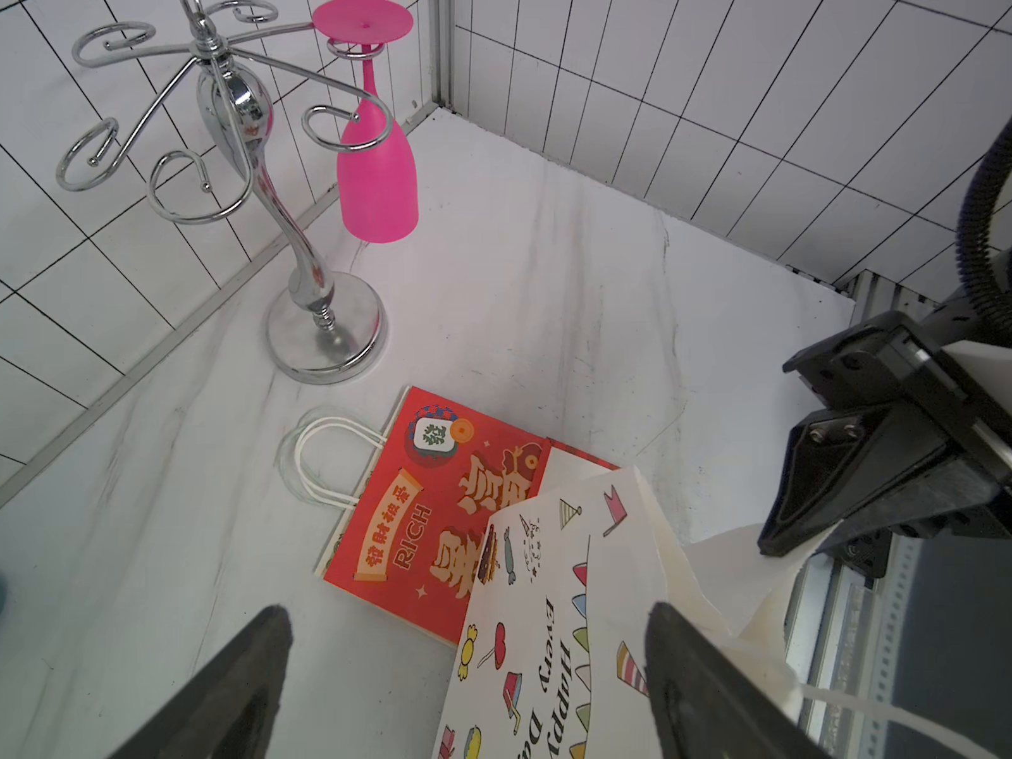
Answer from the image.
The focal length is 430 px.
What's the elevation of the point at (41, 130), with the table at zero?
Its height is 21.8 centimeters.
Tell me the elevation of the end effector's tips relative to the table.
The drop is 34.4 centimeters.
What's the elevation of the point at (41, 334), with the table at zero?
It's 8.6 centimeters up.
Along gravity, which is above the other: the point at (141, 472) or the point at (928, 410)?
It's the point at (928, 410).
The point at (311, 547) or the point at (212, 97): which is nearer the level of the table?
It's the point at (311, 547).
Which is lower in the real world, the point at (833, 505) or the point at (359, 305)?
The point at (359, 305) is lower.
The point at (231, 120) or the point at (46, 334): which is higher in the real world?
It's the point at (231, 120).
